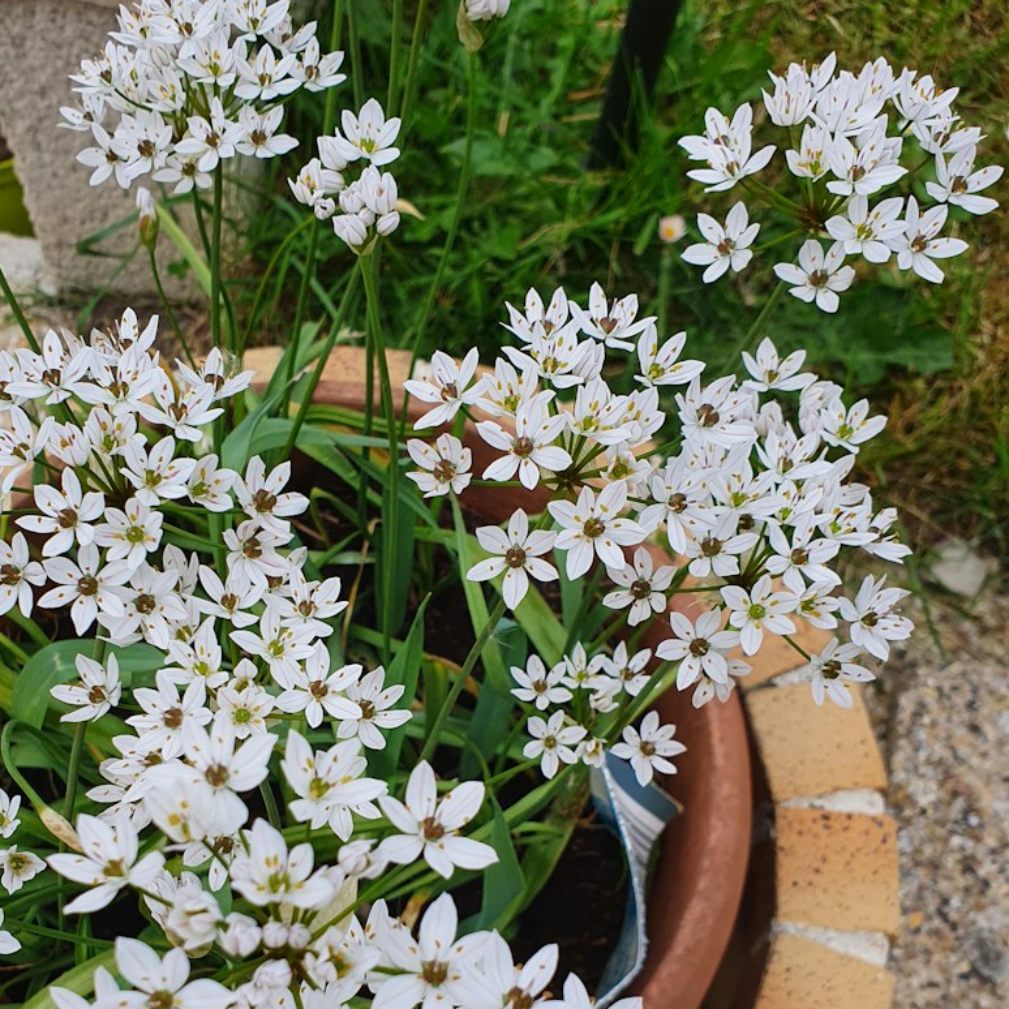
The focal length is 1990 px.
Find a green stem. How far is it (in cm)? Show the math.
Location: (391, 459)
Edges: (366, 254), (387, 665)
Size in pixels = √((387 − 366)² + (665 − 254)²) = 412 px
Actual size ≈ 16.8 cm
Distance from the camera = focal length × actual size ÷ size in pixels = 1990 × 16.8 ÷ 412 = 81.1 cm
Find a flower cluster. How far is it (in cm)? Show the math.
Location: (664, 509)
Edges: (434, 359), (887, 655)
Size in pixels = √((887 − 434)² + (655 − 359)²) = 541 px
Actual size ≈ 19.0 cm
Distance from the camera = focal length × actual size ÷ size in pixels = 1990 × 19.0 ÷ 541 = 69.9 cm
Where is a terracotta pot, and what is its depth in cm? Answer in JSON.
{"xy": [670, 902], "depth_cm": 85.3}
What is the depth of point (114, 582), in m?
0.679
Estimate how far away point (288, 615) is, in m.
0.696
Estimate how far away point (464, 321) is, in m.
1.191
